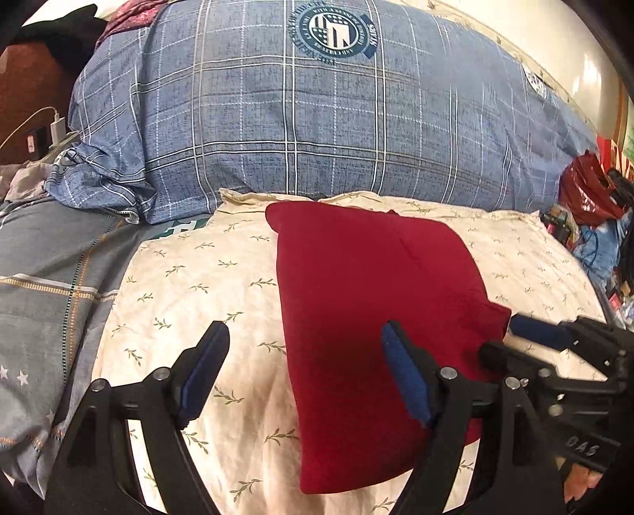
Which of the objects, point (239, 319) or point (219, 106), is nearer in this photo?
point (239, 319)

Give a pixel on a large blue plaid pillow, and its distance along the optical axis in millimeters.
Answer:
(317,131), 341 millimeters

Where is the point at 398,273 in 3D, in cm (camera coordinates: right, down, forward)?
(7.3, 1.1, 18.3)

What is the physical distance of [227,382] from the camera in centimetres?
16.5

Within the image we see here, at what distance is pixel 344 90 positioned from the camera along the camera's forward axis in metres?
0.32

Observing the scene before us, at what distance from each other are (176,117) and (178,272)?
0.865 feet

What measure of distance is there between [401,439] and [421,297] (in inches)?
4.02

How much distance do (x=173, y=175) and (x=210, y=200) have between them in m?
0.08

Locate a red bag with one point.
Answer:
(586, 190)

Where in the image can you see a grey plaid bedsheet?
[43, 285]

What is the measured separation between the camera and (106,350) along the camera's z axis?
0.18 meters

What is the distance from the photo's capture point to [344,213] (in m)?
0.23

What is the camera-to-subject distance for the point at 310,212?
230 millimetres

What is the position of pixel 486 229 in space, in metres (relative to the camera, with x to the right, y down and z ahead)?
(0.328, -0.055, 0.351)

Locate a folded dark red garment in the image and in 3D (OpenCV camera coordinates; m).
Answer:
(372,317), at (0.044, 0.038, 0.153)

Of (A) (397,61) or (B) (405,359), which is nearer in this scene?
(B) (405,359)

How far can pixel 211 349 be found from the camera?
0.09 meters

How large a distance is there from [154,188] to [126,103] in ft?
0.56

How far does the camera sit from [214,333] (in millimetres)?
97

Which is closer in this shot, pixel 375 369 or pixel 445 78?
pixel 375 369

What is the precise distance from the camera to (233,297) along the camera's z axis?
0.23 metres
